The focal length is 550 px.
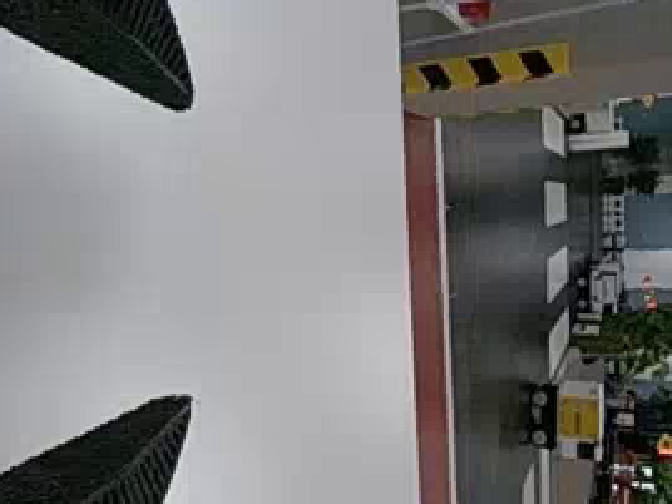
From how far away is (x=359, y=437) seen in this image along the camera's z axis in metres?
0.428

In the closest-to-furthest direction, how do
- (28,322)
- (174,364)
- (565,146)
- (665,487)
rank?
1. (28,322)
2. (174,364)
3. (565,146)
4. (665,487)

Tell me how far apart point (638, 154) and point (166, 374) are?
1383.9cm

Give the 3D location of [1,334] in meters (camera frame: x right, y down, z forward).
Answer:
(-0.117, 0.029, 0.209)

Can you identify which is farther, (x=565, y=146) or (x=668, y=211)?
(x=668, y=211)

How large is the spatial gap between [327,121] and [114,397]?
22.7 cm

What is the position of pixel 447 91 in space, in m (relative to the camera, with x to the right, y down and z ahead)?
(0.441, -0.631, 2.091)

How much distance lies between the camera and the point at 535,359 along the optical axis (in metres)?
5.438

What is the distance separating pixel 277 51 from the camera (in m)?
0.341

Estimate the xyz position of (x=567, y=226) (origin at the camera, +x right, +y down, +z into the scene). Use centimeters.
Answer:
(344.8, -37.5, 768.7)

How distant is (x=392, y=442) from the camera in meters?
0.480

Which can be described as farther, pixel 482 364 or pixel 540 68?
pixel 482 364

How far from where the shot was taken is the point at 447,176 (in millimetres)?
3153

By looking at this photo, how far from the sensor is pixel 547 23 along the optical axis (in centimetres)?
176.7

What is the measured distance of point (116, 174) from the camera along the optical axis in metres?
0.247

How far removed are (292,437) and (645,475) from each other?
12.710 m

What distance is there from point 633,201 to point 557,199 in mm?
6163

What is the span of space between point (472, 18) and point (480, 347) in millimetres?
2459

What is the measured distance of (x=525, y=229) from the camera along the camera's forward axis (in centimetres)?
510.4

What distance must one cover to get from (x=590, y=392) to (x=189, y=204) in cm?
540.7

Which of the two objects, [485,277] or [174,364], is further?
[485,277]

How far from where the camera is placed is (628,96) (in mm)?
2237

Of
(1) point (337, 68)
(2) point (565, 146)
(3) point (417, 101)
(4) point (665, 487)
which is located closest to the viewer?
(1) point (337, 68)
